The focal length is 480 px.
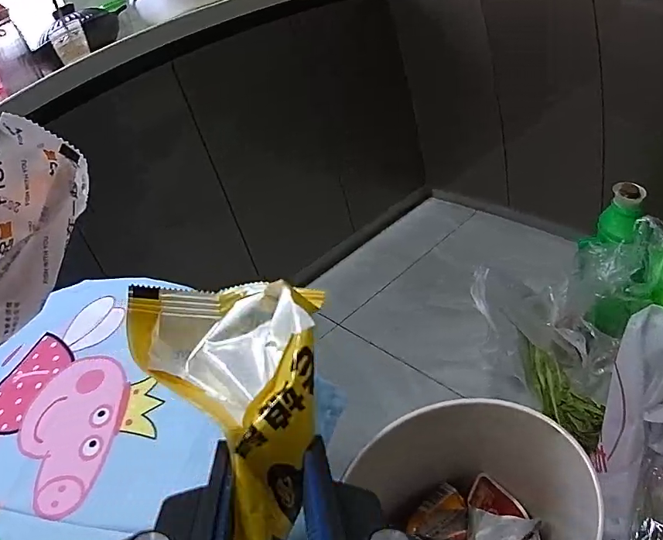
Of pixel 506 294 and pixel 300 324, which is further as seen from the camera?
pixel 506 294

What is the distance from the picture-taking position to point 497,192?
1385mm

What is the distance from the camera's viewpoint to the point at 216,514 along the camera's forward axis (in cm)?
8.4

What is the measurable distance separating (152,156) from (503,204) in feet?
3.299

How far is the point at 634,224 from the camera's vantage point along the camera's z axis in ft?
2.288

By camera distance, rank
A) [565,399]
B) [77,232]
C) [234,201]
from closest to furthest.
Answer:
[565,399] → [77,232] → [234,201]

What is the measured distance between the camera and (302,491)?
114 millimetres

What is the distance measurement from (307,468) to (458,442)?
1.047 ft

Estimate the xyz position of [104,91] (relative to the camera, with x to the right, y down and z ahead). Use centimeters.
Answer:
(-44.8, -38.3, 85.0)

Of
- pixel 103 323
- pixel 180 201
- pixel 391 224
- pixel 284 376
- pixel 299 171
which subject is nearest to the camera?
pixel 284 376

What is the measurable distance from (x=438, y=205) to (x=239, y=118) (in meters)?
0.773

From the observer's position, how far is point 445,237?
1.414 metres

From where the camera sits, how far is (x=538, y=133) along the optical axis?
1.155 meters

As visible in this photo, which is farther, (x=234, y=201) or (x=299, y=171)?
(x=299, y=171)

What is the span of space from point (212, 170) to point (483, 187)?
825 millimetres

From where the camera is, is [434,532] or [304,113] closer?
[434,532]

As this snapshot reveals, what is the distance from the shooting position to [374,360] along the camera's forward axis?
3.567 ft

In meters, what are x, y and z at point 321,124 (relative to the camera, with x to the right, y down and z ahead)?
(-0.020, -0.391, 1.238)

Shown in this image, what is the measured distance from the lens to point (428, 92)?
136.0 cm

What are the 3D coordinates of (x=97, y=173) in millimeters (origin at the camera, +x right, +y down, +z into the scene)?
(-475, -213, 887)

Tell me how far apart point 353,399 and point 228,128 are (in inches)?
26.69

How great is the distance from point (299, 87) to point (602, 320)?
0.876m

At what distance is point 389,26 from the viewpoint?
4.225 ft
